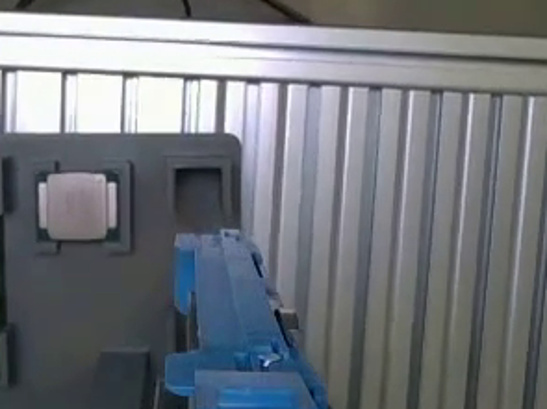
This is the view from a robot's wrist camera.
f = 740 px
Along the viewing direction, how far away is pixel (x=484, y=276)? 0.513 meters
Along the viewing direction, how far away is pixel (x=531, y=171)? 0.508 meters
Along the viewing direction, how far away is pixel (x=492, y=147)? 0.506 meters
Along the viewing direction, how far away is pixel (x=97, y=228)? 0.452 meters
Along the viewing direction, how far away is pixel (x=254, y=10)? 1.221 meters
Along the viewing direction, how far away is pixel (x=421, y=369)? 0.508 meters
